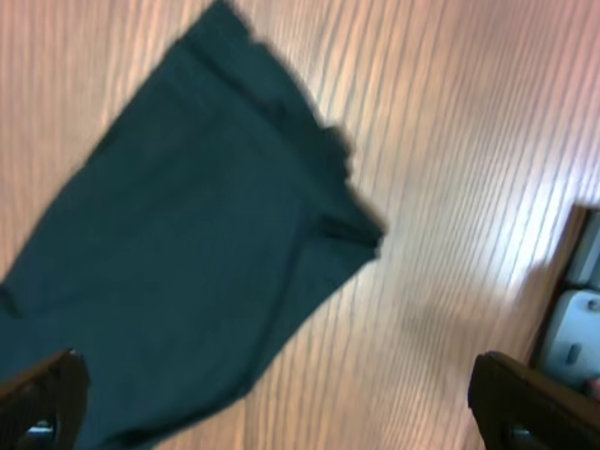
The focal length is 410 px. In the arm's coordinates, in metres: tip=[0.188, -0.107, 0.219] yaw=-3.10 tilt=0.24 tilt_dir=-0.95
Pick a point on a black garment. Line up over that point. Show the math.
Black garment: at (204, 233)
Where the gripper would land: (320, 203)
Gap right in the image ~ -0.091 m
Gap up in the image ~ -0.028 m
Image right, in the arm's axes = (cos(yaw), sin(yaw)) = (cos(-3.10), sin(-3.10)) = (-0.999, -0.042)
Image up, in the arm's axes = (-sin(yaw), cos(yaw)) = (0.042, -0.999)
Move = gap right * image right + gap up * image up = -0.091 * (-0.999, -0.042) + (-0.028) * (0.042, -0.999) = (0.090, 0.032) m
Target = tip + move = (0.188, -0.107) + (0.090, 0.032) = (0.278, -0.075) m
Distance to move = sqrt(0.090**2 + 0.032**2) = 0.096 m
Lined up before the move (within 0.02 m)? 0.096 >= 0.02, so no
